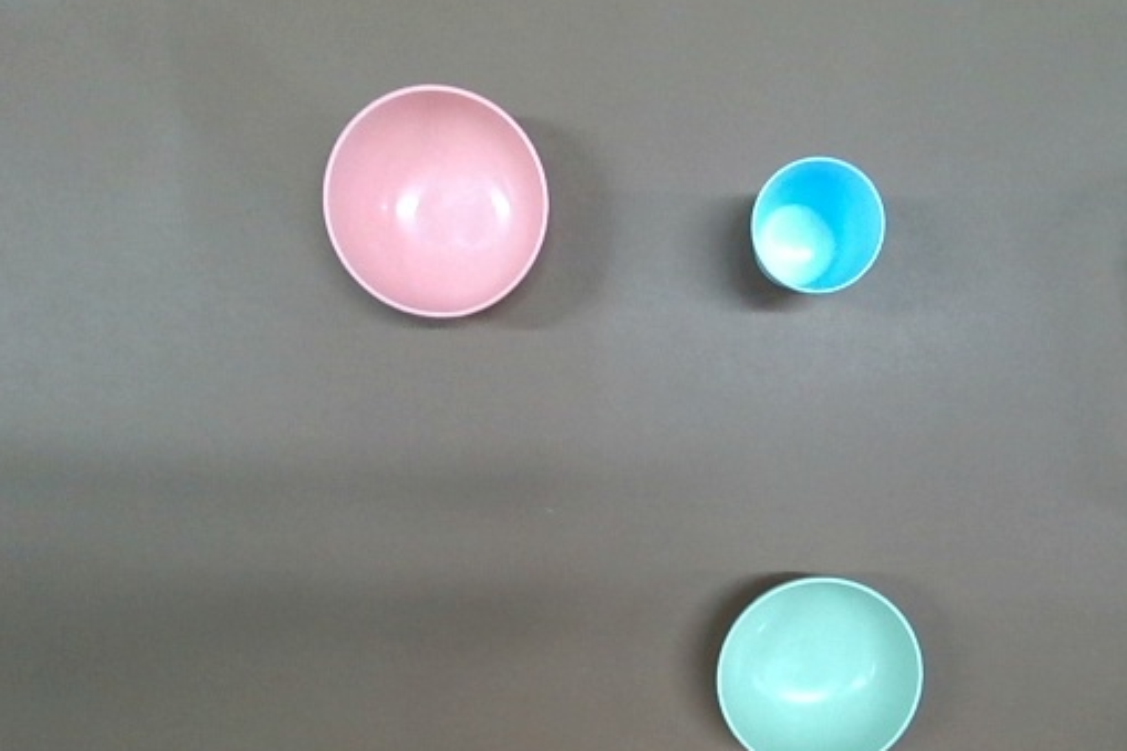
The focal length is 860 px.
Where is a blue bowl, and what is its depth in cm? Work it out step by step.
Pixel: (818, 213)
Edge pixels: (818, 158), (818, 293)
Apparent size = 293 - 158 = 135 px
True size ≈ 8.4 cm
Distance = focal length × true size / apparent size = 860 × 8.4 / 135 = 53.5 cm
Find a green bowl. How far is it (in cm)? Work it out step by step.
Pixel: (818, 661)
Edge pixels: (718, 675), (922, 675)
Apparent size = 922 - 718 = 204 px
True size ≈ 13.9 cm
Distance = focal length × true size / apparent size = 860 × 13.9 / 204 = 58.6 cm
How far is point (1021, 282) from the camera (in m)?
0.58
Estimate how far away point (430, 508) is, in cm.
59.1
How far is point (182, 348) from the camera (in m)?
0.57
